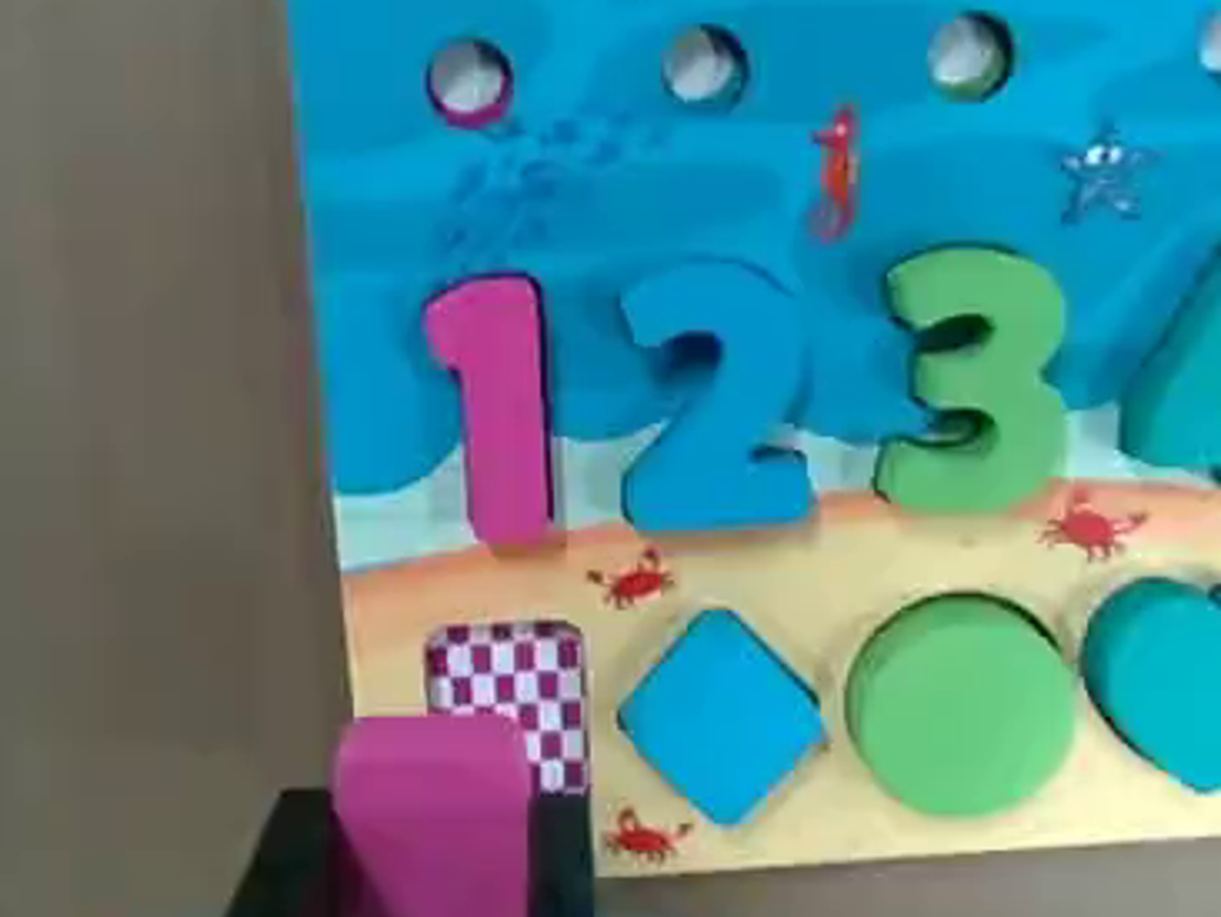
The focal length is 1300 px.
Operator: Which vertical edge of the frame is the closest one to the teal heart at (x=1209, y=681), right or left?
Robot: right
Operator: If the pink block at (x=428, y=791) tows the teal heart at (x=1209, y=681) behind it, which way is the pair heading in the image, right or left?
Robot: left
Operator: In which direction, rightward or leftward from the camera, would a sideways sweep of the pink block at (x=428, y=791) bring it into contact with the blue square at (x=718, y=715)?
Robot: rightward
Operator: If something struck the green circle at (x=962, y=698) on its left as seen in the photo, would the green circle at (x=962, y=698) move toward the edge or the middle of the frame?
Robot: the edge
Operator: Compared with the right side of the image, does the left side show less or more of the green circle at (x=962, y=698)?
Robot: less
